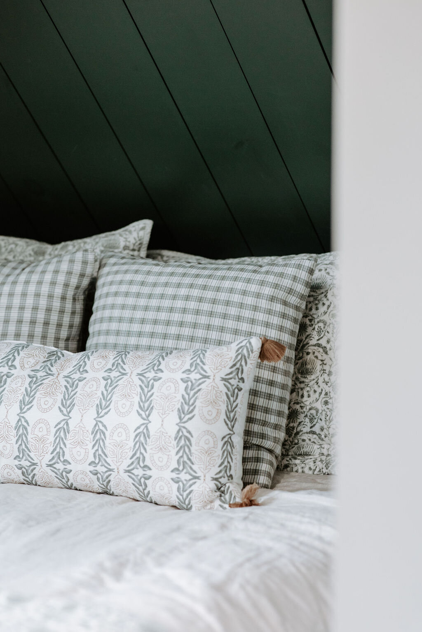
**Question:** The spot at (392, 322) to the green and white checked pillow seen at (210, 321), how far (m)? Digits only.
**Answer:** 0.95

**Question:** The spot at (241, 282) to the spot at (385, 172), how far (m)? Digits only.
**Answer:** 0.96

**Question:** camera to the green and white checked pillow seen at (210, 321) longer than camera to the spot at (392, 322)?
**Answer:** yes

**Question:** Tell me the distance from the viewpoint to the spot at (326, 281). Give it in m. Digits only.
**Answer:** 2.02

